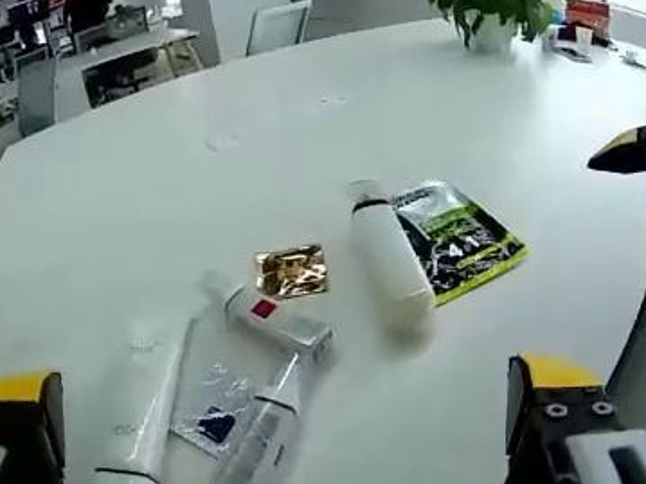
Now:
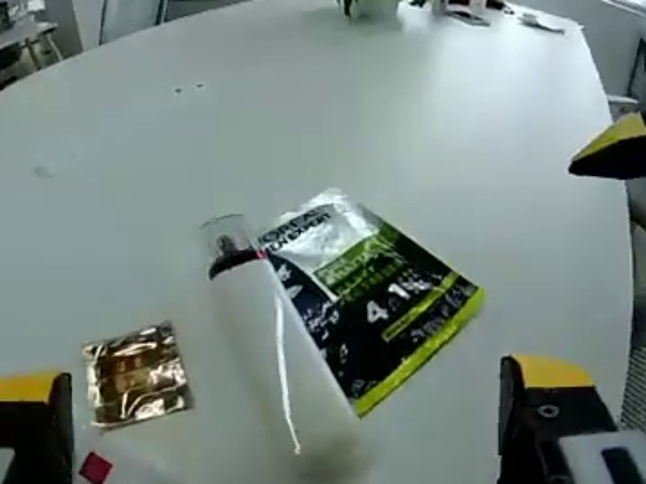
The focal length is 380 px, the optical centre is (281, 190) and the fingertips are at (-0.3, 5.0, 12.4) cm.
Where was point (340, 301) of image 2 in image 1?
[433, 241]
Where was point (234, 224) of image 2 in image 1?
[369, 186]
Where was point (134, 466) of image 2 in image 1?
[286, 312]
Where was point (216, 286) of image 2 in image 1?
[357, 218]
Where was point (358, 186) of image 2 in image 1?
[457, 177]
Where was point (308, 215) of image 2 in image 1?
[419, 191]
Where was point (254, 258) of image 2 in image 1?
[384, 203]
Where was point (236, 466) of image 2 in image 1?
[352, 327]
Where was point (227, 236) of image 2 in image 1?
[364, 193]
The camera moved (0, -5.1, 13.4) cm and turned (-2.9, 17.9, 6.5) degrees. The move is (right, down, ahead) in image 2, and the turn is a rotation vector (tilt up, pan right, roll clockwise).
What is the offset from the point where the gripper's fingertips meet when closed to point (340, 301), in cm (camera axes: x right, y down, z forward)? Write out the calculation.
Same point in image 1: (433, 241)
Lens distortion: small
With the camera's turn undone = (433, 241) rotated by (2.9, -17.9, -6.5) degrees = (310, 209)
Parallax in y = 209 − 301 = -92 px
Pixels from centre = 209 − 190 = 19 px
Depth = (focal length × move down − pixels from centre × move ahead) / parallax = (380 × (-5.1) − 19 × 13.4) / (-92) = (-1938 − 254.6) / (-92) = -2192.6 / (-92) = 23.8 cm
Right of the camera ≈ 3.9 cm
Down from the camera ≈ 7.2 cm
From the fingertips = (right, down, depth) − fingertips = (3.9, 7.2, 23.8) − (-0.3, 5.0, 12.4) = (4.2, 2.2, 11.4) cm
Between the fingers? no
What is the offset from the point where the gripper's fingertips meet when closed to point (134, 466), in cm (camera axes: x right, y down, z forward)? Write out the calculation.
Same point in image 1: (286, 312)
Lens distortion: too large to triangulate
Depth by eye ≈ 13.2 cm
Right of the camera ≈ -6.9 cm
Down from the camera ≈ 12.8 cm
From the fingertips = (right, down, depth) − fingertips = (-6.9, 12.8, 13.2) − (-0.3, 5.0, 12.4) = (-6.6, 7.8, 0.8) cm
Between the fingers? no
